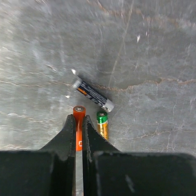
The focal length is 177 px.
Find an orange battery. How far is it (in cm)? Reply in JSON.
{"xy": [79, 118], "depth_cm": 13.6}
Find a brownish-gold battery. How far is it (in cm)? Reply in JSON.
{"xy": [102, 126], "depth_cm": 16.4}
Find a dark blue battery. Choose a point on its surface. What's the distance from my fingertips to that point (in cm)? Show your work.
Where the fingertips would meet: at (80, 118), depth ≈ 15.0 cm
Dark blue battery: at (93, 95), depth ≈ 14.9 cm
Forward = object depth - fingertip depth = 14.9 - 15.0 = -0.1 cm
Right of the fingertips ≈ 1.1 cm
Down from the fingertips ≈ -2.0 cm
Total distance = √(forward² + right² + down²) = √((-0.1)² + 1.1² + (-2.0)²) = 2.3 cm
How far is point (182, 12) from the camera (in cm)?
13.1
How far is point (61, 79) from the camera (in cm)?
15.1
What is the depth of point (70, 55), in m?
0.14
